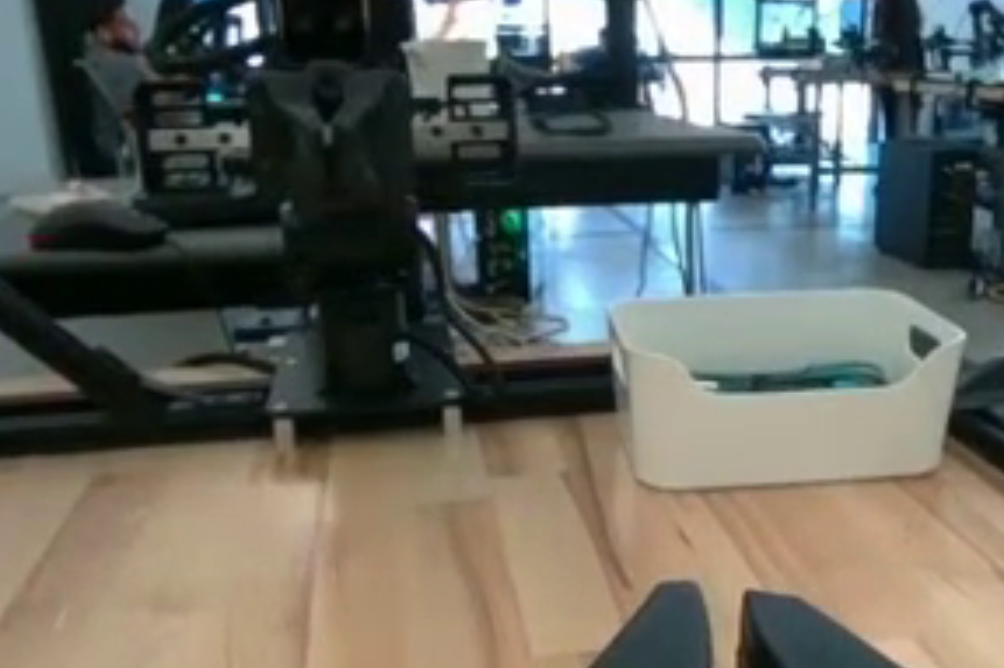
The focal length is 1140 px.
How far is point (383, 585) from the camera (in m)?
0.538
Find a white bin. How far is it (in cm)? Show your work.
Position in the image: (792, 424)
Opposite edges: (617, 396), (952, 382)
Size in the image = sqrt((952 - 617)**2 + (396 - 382)**2) = 335 px
Physical size ~ 18.9 cm
Depth = focal length * physical size / size in the image = 1140 * 18.9 / 335 = 64.3 cm
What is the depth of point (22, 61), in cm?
516.7
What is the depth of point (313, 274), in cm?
72.0
